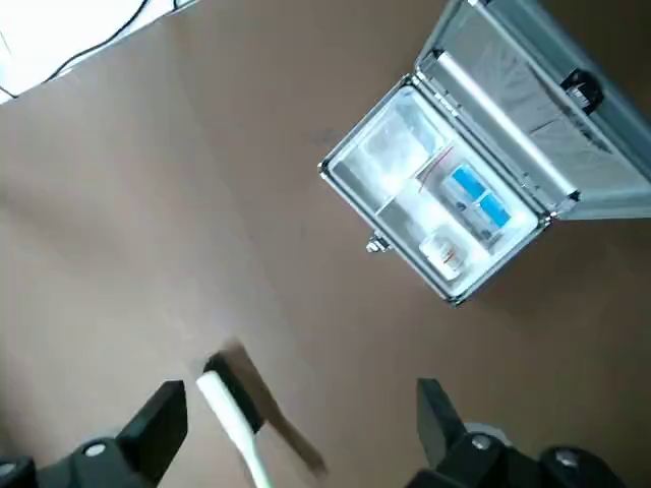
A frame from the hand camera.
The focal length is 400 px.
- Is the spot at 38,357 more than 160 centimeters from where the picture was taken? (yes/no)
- no
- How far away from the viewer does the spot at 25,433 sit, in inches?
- ~29 inches
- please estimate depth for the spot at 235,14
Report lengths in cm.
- ~58 centimeters
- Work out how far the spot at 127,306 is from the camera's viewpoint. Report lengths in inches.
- ~26 inches
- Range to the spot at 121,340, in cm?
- ~68 centimeters
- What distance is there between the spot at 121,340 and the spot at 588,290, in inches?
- ~30 inches
